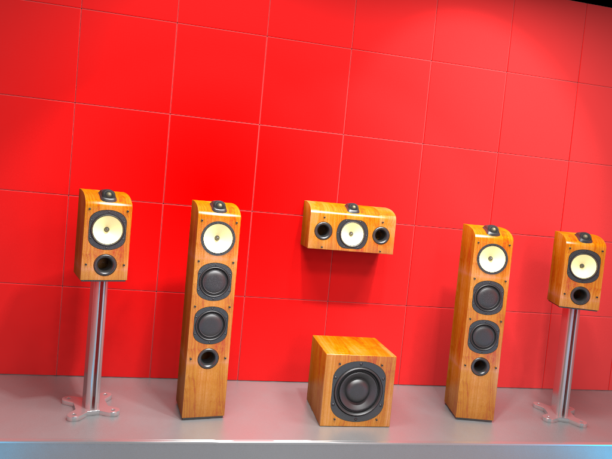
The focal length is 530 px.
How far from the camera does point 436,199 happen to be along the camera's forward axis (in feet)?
10.7

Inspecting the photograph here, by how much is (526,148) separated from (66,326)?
2.94 metres

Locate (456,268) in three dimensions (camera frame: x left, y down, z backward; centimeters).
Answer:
(-94, 25, -332)

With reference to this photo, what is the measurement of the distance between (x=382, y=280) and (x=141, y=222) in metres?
1.46

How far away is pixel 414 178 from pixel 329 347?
119 centimetres

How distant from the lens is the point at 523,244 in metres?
3.40

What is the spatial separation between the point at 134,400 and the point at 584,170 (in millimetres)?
3049

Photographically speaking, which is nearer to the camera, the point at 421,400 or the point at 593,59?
the point at 421,400

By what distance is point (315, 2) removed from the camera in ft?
10.0

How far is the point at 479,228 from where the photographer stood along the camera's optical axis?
9.40 ft

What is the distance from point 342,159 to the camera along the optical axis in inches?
124

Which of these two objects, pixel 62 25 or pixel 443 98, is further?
pixel 443 98

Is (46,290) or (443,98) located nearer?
(46,290)

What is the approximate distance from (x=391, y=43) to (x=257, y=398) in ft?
7.16

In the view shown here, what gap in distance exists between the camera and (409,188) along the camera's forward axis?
3229mm

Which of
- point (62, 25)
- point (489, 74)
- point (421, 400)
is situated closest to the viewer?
point (62, 25)

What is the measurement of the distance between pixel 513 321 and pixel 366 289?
3.32 feet

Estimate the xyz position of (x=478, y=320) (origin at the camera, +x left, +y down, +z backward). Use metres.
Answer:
(-0.91, 0.48, -2.80)

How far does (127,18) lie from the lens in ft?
9.42

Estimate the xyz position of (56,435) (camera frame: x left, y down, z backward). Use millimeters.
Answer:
(1058, 875, -2247)

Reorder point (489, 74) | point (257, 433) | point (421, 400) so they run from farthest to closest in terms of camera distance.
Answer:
point (489, 74)
point (421, 400)
point (257, 433)

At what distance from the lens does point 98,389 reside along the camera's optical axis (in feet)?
8.18

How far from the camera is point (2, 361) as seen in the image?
2876 millimetres
